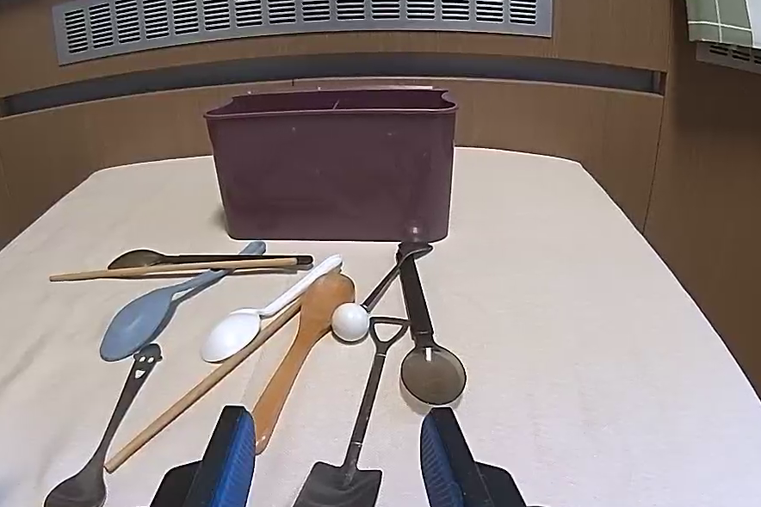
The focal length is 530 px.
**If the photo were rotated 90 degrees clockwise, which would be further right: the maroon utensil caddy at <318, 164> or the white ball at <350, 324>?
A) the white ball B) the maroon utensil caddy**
B

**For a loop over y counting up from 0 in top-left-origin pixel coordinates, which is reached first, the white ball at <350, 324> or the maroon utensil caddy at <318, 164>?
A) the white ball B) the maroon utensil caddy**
B

